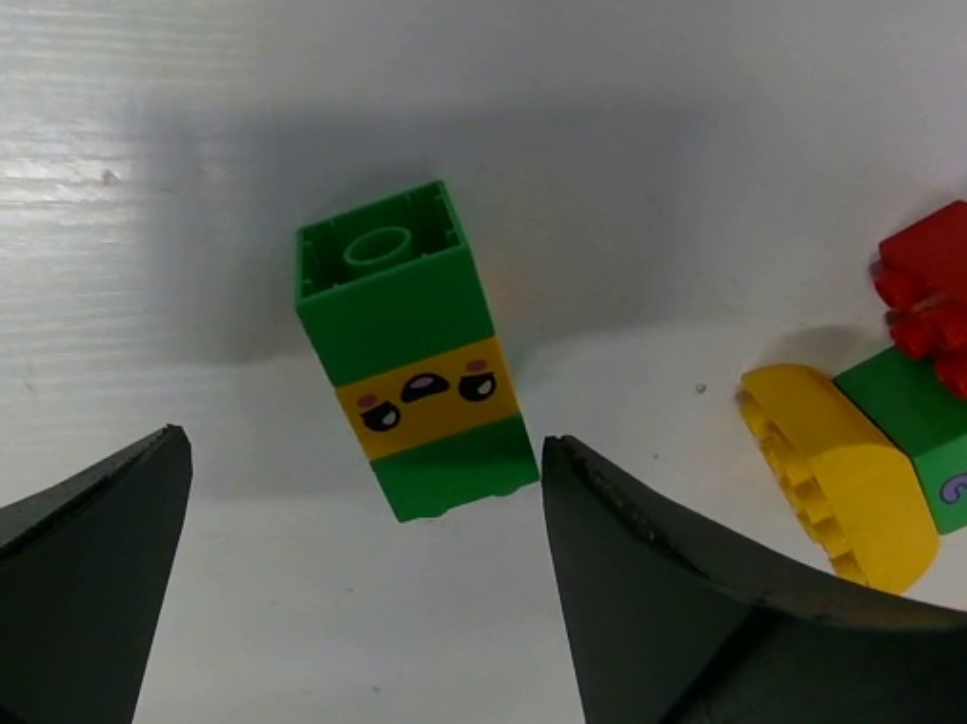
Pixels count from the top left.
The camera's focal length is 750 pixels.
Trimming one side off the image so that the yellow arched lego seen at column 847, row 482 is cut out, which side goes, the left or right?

right

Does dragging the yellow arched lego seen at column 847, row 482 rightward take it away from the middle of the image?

yes

